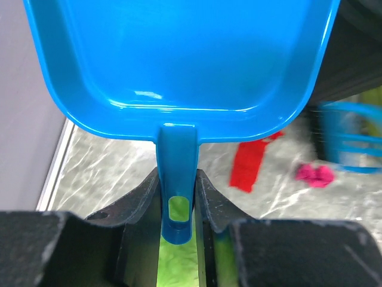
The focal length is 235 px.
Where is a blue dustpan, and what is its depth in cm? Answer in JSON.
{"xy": [180, 60], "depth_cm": 10.9}
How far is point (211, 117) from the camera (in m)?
0.12
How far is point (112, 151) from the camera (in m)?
0.40
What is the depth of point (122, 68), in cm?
11.3
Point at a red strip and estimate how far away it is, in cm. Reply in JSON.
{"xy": [248, 164], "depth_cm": 40.3}
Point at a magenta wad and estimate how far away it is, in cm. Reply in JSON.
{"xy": [316, 174], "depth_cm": 39.3}
